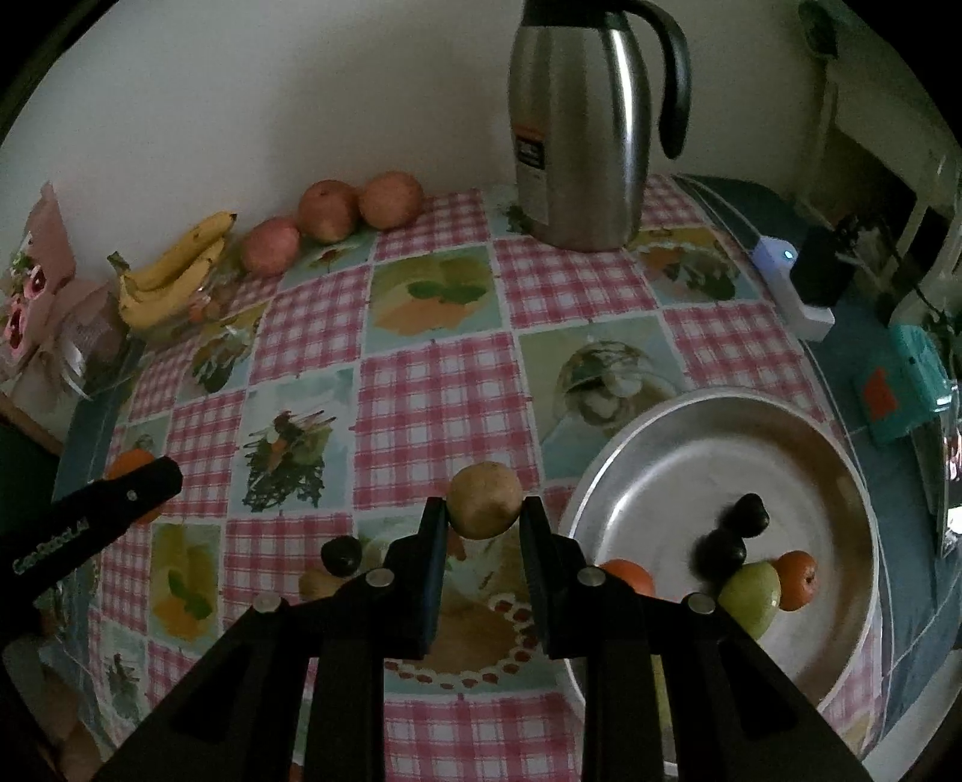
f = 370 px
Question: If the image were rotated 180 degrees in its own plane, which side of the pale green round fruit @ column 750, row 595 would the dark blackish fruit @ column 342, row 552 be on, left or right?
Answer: right

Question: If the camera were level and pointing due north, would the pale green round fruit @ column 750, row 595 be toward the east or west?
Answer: east

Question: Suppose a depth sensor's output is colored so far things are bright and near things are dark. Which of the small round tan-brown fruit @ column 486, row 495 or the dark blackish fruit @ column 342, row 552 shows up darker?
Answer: the small round tan-brown fruit

